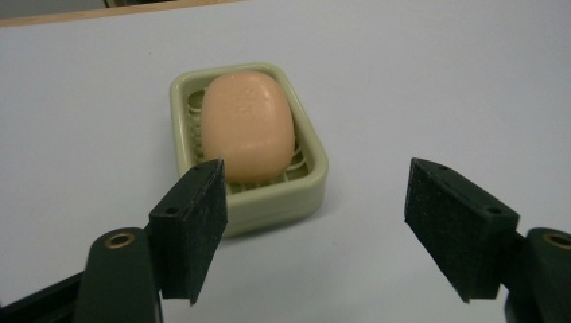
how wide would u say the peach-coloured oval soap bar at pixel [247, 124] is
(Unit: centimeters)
5.5 centimeters.
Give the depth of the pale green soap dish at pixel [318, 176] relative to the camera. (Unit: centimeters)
16.1 centimeters.
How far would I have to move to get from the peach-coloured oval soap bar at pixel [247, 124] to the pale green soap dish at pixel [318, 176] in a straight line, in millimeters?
50 millimeters.
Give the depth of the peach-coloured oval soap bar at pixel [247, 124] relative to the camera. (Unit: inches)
6.6 inches.
